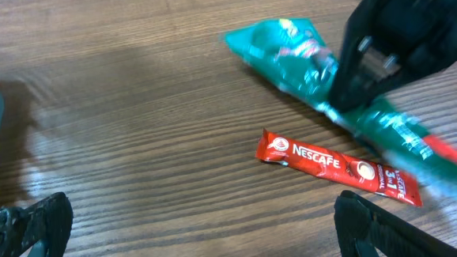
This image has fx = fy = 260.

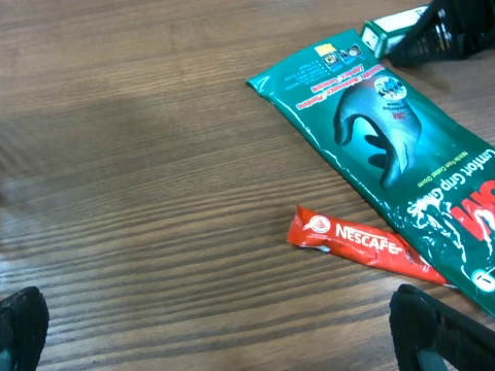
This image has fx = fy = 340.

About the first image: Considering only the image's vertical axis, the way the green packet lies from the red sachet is up.
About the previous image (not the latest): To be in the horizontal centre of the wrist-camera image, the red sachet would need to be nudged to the left.
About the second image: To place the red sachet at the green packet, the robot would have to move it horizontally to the right in the image.
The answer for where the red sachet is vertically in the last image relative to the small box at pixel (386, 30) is down.
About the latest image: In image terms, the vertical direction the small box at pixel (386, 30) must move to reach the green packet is down.
